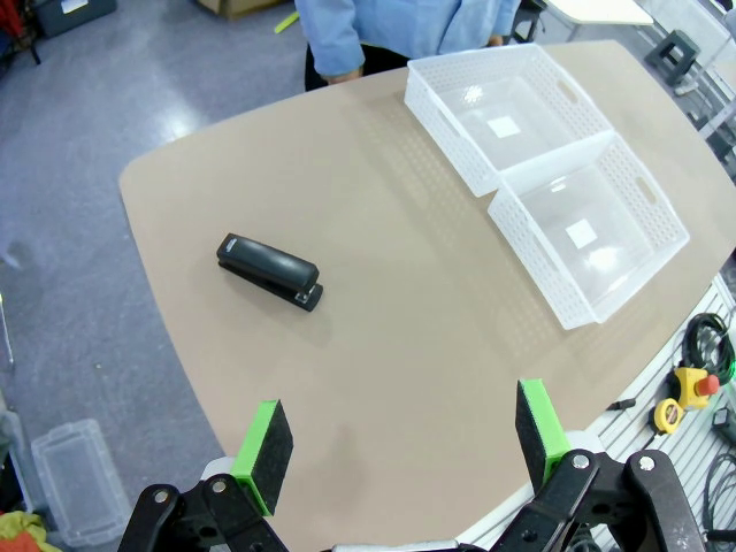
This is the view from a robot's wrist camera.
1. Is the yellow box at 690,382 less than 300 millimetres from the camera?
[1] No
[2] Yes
1
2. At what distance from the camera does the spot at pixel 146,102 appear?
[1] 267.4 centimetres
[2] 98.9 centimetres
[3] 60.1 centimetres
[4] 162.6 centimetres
4
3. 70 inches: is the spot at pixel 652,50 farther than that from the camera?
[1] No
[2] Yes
2
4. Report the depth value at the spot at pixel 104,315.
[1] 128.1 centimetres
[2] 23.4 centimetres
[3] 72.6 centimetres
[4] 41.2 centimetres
1
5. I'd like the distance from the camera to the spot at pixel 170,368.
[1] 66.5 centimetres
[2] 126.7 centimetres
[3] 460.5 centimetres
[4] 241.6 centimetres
2
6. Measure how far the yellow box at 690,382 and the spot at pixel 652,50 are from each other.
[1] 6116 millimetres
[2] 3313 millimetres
2
